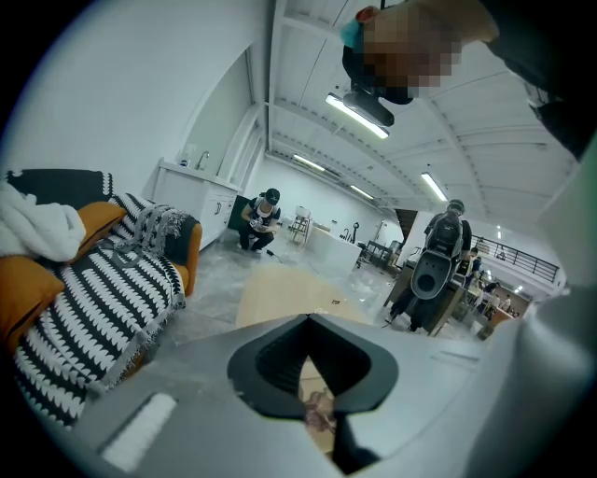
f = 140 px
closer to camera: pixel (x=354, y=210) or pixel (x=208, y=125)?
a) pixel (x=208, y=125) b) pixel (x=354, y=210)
a
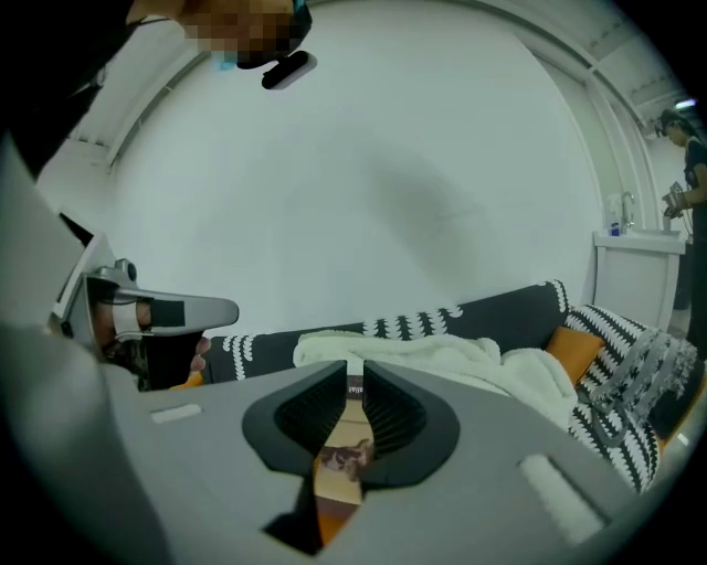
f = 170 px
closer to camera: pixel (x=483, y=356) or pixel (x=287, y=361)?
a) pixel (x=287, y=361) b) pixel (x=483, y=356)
b
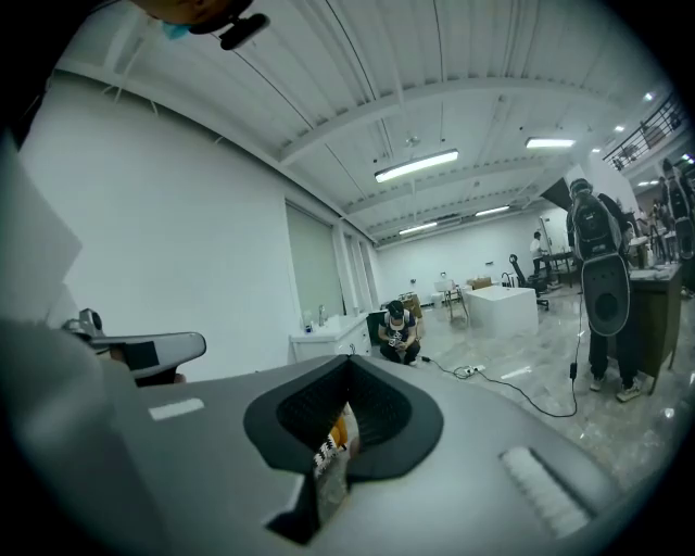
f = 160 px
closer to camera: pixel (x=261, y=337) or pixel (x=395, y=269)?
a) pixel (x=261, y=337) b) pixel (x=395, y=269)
a
